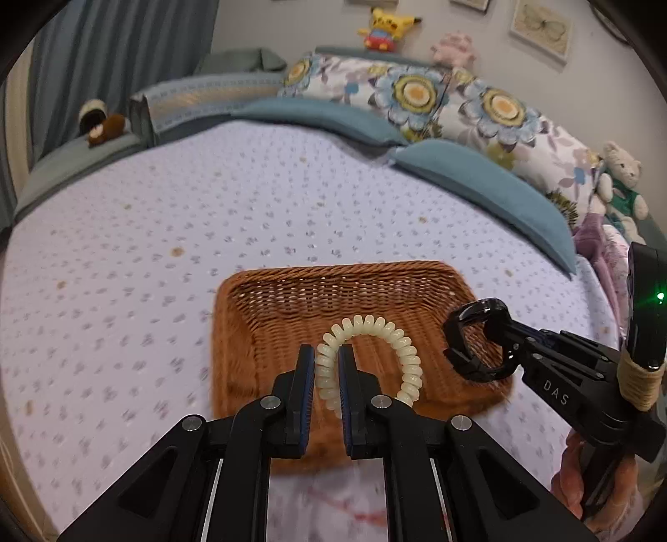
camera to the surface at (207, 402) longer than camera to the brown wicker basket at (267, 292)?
no
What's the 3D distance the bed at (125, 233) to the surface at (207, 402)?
The 3D distance between the bed at (125, 233) and the surface at (207, 402) comes to 0.345 m.
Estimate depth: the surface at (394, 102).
The camera sees the surface at (394, 102) at a depth of 0.725 m.
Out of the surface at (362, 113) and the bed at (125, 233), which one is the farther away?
Of the surface at (362, 113) and the bed at (125, 233), the one sitting further away is the surface at (362, 113).
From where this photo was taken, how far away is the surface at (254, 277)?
The camera's distance to the surface at (254, 277) comes out to 0.255 m.
